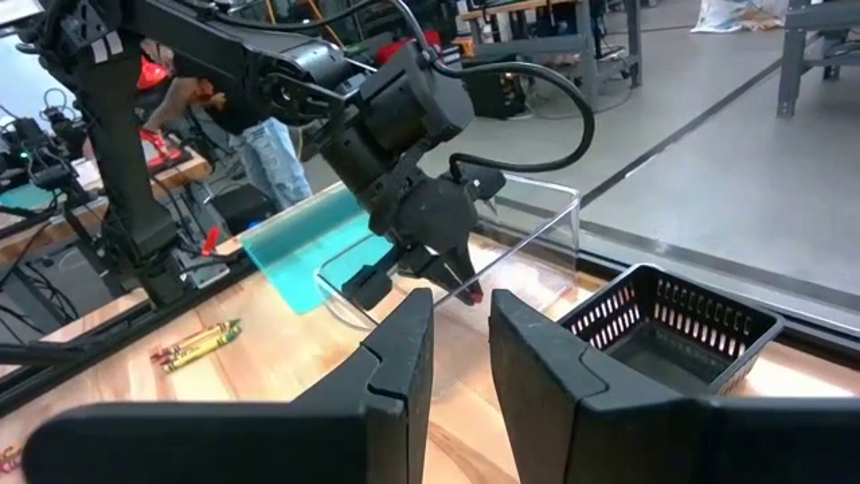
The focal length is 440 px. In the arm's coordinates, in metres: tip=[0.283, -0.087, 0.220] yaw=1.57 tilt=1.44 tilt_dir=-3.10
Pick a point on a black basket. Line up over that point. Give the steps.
Black basket: at (667, 324)
Where the gripper would land: below the image
Offset right in the image ~ 0.135 m
Offset up in the image ~ 0.205 m
Image right, in the arm's axes = (cos(yaw), sin(yaw)) = (cos(1.57), sin(1.57)) = (0.001, 1.000)
Image up, in the arm's axes = (-sin(yaw), cos(yaw)) = (-1.000, 0.001)
Move = offset right * image right + offset up * image up = 0.135 * (0.001, 1.000) + 0.205 * (-1.000, 0.001) = (-0.205, 0.135) m
Goal = tip + move = (0.283, -0.087) + (-0.205, 0.135) = (0.078, 0.048) m
Length of the move = sqrt((-0.205)**2 + 0.135**2) = 0.245 m
Lined up before moving (within 0.02 m)? 0.245 >= 0.02, so no
